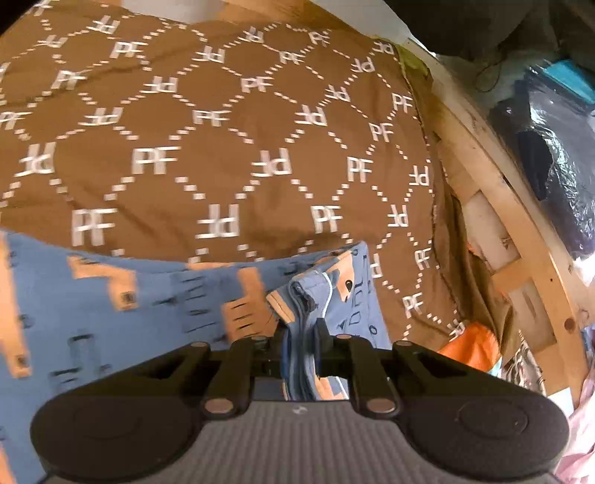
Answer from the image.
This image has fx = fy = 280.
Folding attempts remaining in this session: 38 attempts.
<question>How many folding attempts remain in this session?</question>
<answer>38 attempts</answer>
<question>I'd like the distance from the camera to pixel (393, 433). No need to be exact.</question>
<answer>I'd estimate 52 mm.</answer>
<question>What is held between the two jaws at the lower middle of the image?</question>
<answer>A fold of patterned fabric</answer>
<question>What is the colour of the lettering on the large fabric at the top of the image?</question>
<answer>The lettering is white.</answer>
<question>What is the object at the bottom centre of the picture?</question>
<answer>A robotic gripper</answer>
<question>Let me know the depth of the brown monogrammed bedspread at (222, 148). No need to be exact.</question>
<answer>212 mm.</answer>
